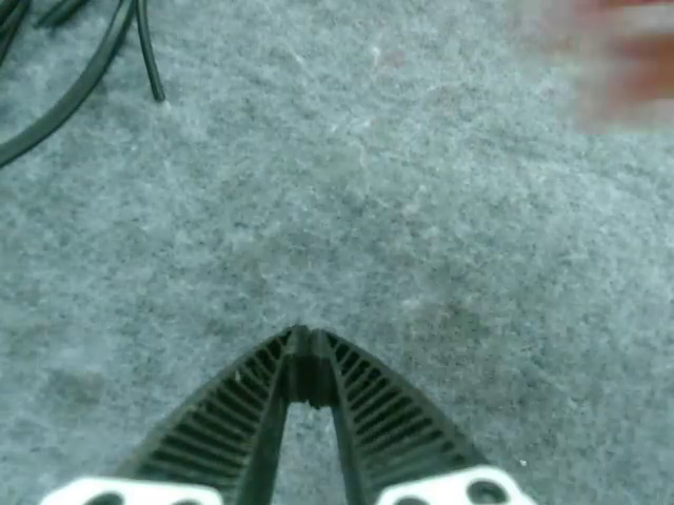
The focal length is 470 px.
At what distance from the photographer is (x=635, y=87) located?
0.200 m

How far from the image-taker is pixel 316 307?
0.498 feet

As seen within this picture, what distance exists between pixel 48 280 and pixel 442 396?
0.410 feet

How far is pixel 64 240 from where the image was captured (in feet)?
0.465

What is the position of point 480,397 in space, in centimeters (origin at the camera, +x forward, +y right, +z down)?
(15.7, 4.3, 4.7)

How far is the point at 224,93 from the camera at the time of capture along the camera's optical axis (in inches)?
6.39

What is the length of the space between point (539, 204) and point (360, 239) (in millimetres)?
70

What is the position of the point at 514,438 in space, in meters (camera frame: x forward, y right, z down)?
(0.156, 0.054, 0.061)

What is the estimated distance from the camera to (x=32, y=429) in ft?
0.425

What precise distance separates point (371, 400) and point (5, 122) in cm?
14.0

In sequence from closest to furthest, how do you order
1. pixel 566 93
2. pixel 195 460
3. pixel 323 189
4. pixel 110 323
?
pixel 195 460
pixel 110 323
pixel 323 189
pixel 566 93

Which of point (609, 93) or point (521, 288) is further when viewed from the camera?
point (609, 93)

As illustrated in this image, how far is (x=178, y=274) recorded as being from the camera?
0.146 m

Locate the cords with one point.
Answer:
[149, 59]

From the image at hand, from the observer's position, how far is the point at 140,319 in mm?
141

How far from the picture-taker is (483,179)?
6.87 inches

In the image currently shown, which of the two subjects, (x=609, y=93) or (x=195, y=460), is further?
(x=609, y=93)

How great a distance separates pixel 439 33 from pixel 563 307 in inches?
4.51
